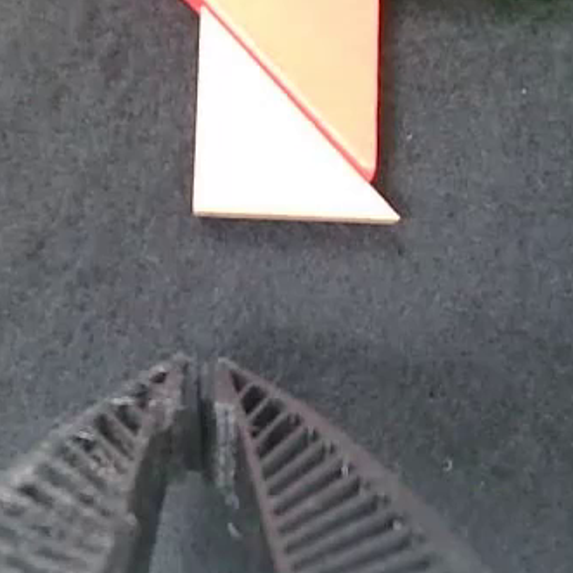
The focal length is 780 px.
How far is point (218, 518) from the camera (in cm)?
13.3
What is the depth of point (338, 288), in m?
0.138
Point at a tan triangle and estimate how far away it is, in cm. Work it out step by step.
Pixel: (265, 165)
Opposite edges: (194, 212), (301, 113)
Size in pixels = sqrt((301 - 194)**2 + (212 - 113)**2) = 146 px
True size ~ 2.5 cm
Depth = focal length * true size / size in pixels = 780 * 2.5 / 146 = 13.4 cm
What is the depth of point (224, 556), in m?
0.133
